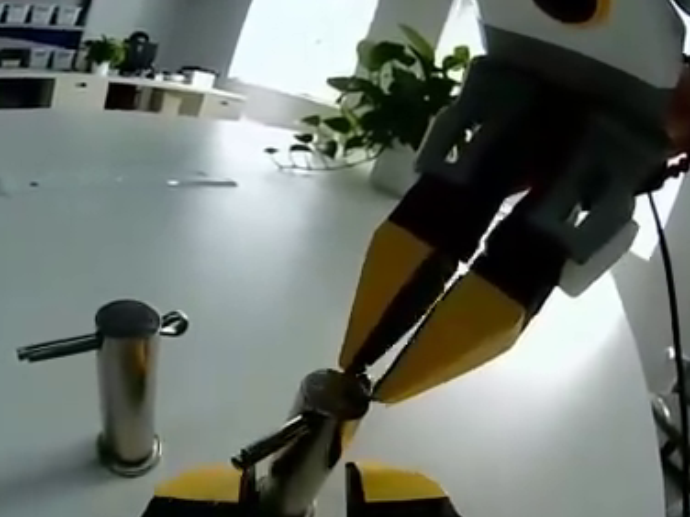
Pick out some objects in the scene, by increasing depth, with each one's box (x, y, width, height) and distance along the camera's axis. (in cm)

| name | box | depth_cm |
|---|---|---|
| green potted plant | [294, 26, 176, 168] | 66.8 |
| green potted plant | [86, 37, 39, 38] | 237.7 |
| white storage bin | [29, 4, 28, 22] | 292.7 |
| white storage bin | [55, 6, 28, 22] | 314.8 |
| white storage bin | [28, 48, 25, 22] | 324.1 |

